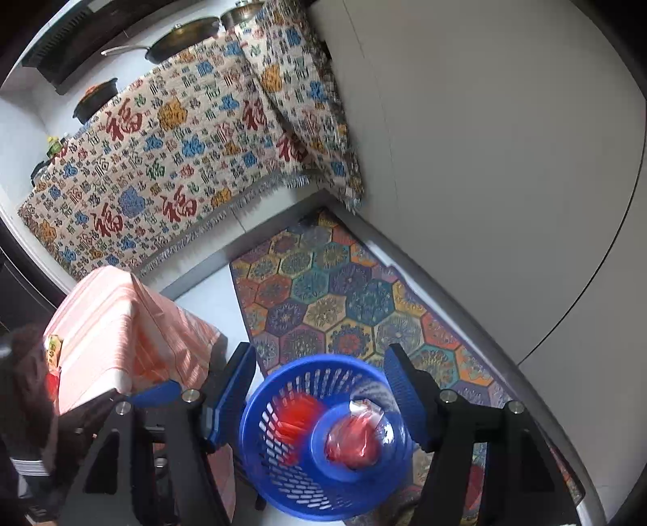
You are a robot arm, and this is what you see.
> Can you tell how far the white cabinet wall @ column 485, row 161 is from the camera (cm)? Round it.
22
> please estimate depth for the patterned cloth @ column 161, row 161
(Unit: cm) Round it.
56
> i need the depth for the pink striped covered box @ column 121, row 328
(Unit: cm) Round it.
22
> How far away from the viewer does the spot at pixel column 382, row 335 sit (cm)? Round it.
58
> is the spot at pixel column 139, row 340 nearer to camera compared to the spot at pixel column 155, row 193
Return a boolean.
True
